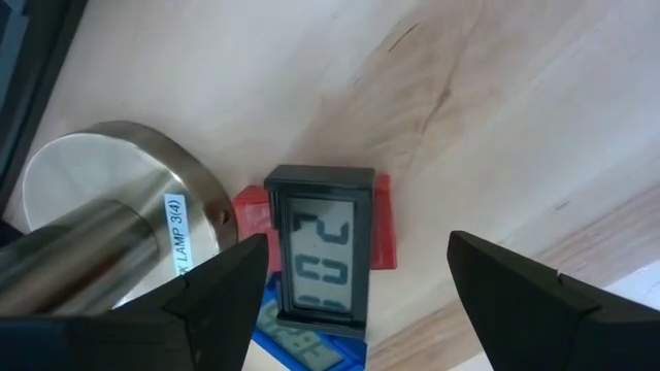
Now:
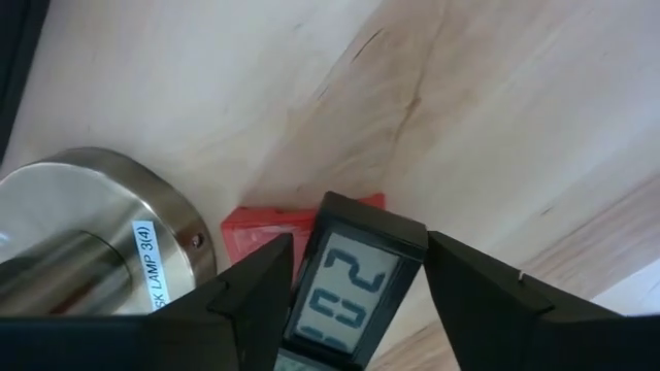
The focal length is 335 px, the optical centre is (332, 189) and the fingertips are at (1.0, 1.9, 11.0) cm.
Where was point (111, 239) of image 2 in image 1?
[141, 210]
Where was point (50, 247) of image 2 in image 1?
[81, 217]
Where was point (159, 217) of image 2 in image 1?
[189, 191]
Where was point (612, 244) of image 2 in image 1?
[622, 240]
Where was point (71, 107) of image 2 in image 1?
[107, 82]
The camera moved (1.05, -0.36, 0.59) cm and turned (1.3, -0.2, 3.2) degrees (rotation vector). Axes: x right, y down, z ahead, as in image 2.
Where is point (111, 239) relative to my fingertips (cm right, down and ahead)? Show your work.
Match in image 1: (141, 210)
Lens distortion: small
Without the rotation = (141, 210) rotated by (-1.3, 0.2, -3.2) degrees = (144, 228)
Shift in x = 144 − 111 = 33 px
Pixels from centre = 144 − 332 = -188 px
Depth = (focal length × move right − pixels from centre × move ahead) / shift = (335 × 1.05 − (-188) × 0.59) / 33 = (351.75 − (-110.92)) / 33 = 462.67 / 33 = 14.0 cm
Right of the camera = (x − centre x) × depth / focal length = (111 − 332) × 14.0 / 335 = -9.2 cm
Down from the camera = (y − centre y) × depth / focal length = (239 − 189) × 14.0 / 335 = 2.1 cm
Offset = (right, down, depth) − fingertips = (-9.2, 2.1, 14.0) − (1.0, 1.9, 11.0) = (-10.2, 0.2, 3.0) cm
Would the fingertips close on that exact spot? no
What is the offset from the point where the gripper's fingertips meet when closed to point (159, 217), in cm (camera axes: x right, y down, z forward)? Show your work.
Match in image 1: (189, 191)
Lens distortion: small
Without the rotation = (189, 191) rotated by (-1.3, 0.2, -3.2) degrees = (191, 207)
Shift in x = 191 − 159 = 32 px
Pixels from centre = 191 − 332 = -141 px
Depth = (focal length × move right − pixels from centre × move ahead) / shift = (335 × 1.05 − (-141) × 0.59) / 32 = (351.75 − (-83.19)) / 32 = 434.94 / 32 = 13.6 cm
Right of the camera = (x − centre x) × depth / focal length = (159 − 332) × 13.6 / 335 = -7.0 cm
Down from the camera = (y − centre y) × depth / focal length = (217 − 189) × 13.6 / 335 = 1.1 cm
Offset = (right, down, depth) − fingertips = (-7.0, 1.1, 13.6) − (1.0, 1.9, 11.0) = (-8.0, -0.8, 2.6) cm
Would the fingertips close on that exact spot? no
